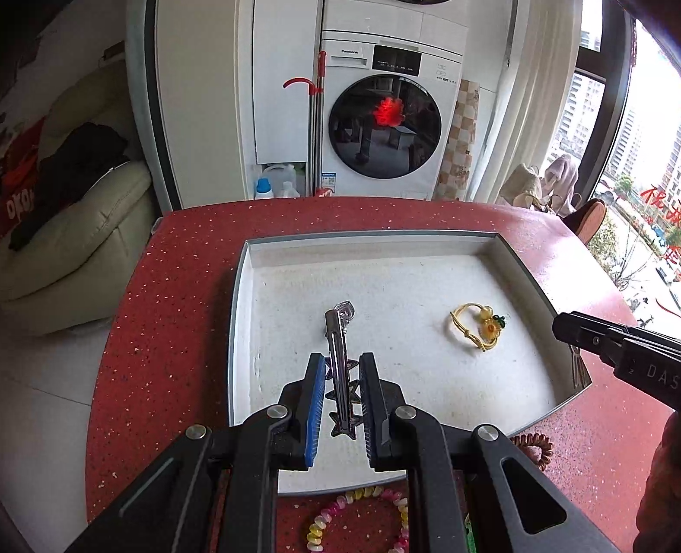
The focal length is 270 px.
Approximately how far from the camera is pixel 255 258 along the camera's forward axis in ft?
0.832

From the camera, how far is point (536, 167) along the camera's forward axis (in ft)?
2.642

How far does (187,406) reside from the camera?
162 mm

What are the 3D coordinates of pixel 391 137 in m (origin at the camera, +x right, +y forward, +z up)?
(0.219, 1.042, 0.613)

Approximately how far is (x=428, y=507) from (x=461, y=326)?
0.194m

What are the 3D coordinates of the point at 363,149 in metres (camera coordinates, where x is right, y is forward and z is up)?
(0.098, 1.073, 0.556)

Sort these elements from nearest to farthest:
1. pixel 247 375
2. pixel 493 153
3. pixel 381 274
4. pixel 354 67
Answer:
pixel 247 375 < pixel 381 274 < pixel 354 67 < pixel 493 153

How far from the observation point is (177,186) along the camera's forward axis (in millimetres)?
791

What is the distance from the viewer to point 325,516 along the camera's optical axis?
0.112 metres

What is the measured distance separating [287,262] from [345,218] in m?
0.116

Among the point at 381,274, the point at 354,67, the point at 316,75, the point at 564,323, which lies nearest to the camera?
the point at 564,323

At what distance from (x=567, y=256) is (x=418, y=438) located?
47.3 centimetres

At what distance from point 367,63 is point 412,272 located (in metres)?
0.977

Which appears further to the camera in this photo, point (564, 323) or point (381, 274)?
point (381, 274)

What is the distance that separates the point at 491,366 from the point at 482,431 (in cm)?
16.9

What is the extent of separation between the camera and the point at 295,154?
3.581ft

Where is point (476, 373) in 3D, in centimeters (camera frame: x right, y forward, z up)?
(11.4, 19.2, -8.0)

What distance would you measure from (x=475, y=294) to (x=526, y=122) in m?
1.088

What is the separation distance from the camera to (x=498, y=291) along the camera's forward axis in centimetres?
26.1

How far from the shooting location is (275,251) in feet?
0.833

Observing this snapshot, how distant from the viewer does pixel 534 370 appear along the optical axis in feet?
0.629

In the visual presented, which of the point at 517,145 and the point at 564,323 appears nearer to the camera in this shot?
the point at 564,323

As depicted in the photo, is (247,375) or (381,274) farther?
(381,274)
